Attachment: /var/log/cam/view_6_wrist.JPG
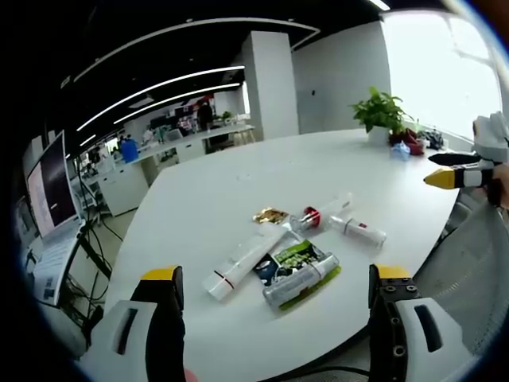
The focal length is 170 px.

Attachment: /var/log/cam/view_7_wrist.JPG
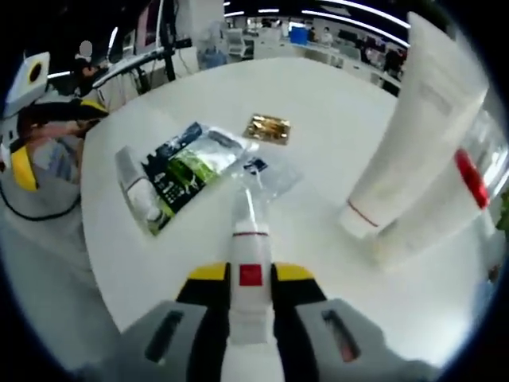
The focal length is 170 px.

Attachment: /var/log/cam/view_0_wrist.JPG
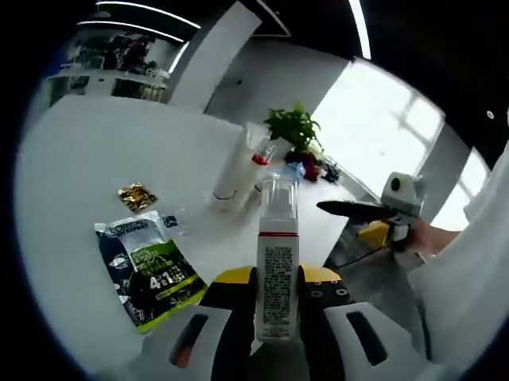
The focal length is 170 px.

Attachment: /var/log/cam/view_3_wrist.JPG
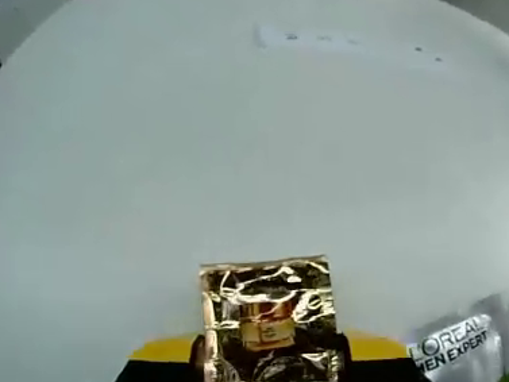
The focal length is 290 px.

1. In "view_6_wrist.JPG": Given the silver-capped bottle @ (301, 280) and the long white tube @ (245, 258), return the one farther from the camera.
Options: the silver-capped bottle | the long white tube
the long white tube
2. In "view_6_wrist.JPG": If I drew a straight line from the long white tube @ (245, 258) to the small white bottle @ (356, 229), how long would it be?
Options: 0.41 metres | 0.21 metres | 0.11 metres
0.21 metres
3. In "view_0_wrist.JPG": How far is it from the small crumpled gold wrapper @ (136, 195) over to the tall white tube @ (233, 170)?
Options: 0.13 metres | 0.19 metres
0.19 metres
